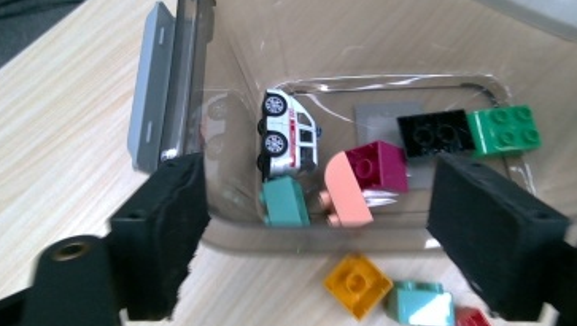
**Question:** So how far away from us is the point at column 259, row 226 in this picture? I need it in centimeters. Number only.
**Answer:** 12.3

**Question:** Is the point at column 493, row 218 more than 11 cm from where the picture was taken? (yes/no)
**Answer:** No.

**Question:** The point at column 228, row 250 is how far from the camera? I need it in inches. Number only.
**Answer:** 4.8

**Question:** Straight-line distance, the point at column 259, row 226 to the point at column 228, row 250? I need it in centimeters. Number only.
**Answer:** 1.4

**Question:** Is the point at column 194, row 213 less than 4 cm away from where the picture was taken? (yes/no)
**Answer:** No.

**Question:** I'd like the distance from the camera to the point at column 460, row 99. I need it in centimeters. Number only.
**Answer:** 27.0

